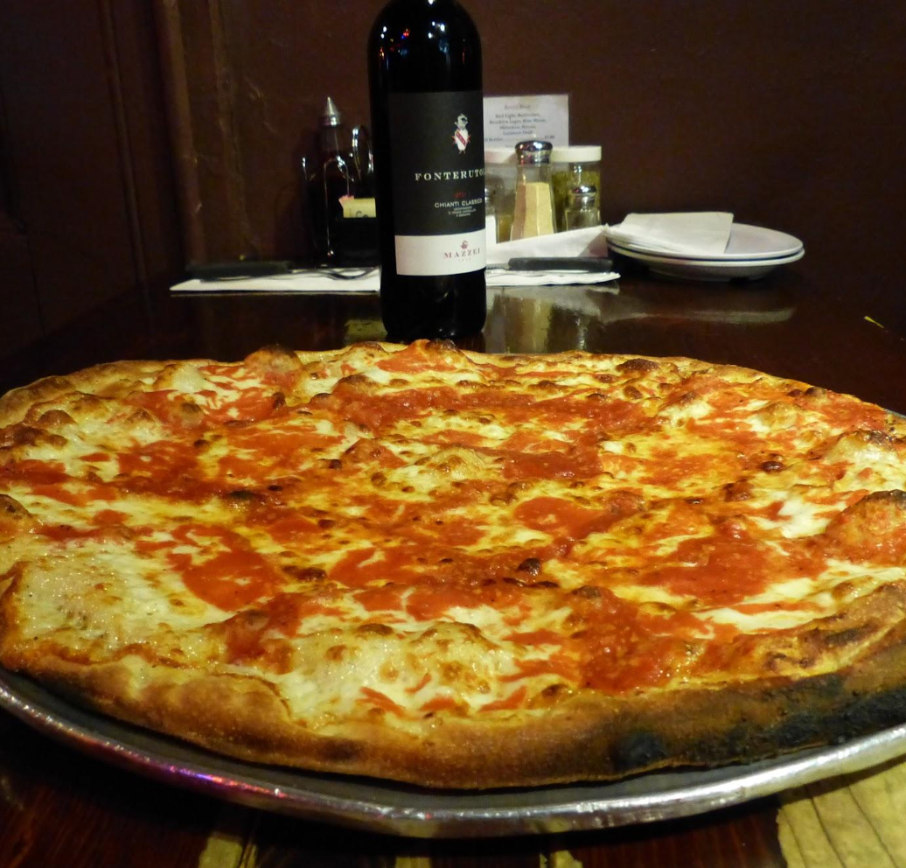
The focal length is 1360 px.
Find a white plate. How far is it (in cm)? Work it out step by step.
Location: (707, 265)
Edge pixels: (611, 249), (800, 258)
Span in pixels = √((800 - 611)² + (258 - 249)²) = 189 px
Physical span ≈ 18.8 cm
Distance from the camera = focal length · physical span / span in pixels = 1360 · 18.8 / 189 = 135.3 cm
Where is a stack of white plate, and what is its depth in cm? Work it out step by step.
Location: (726, 264)
Edge pixels: (615, 252), (804, 250)
Span in pixels = √((804 - 615)² + (252 - 250)²) = 189 px
Physical span ≈ 18.9 cm
Distance from the camera = focal length · physical span / span in pixels = 1360 · 18.9 / 189 = 136.0 cm
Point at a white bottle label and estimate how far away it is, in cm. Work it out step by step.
Location: (441, 254)
Edge pixels: (397, 255), (486, 251)
Span in pixels = √((486 - 397)² + (255 - 251)²) = 89 px
Physical span ≈ 7.2 cm
Distance from the camera = focal length · physical span / span in pixels = 1360 · 7.2 / 89 = 110.0 cm
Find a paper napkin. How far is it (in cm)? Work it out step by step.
Location: (675, 232)
Edge pixels: (604, 232), (729, 232)
Span in pixels = 729 - 604 = 125 px
Physical span ≈ 13.0 cm
Distance from the camera = focal length · physical span / span in pixels = 1360 · 13.0 / 125 = 141.4 cm
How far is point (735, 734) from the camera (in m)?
0.714
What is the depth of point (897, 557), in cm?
80.8
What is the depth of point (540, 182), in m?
1.450
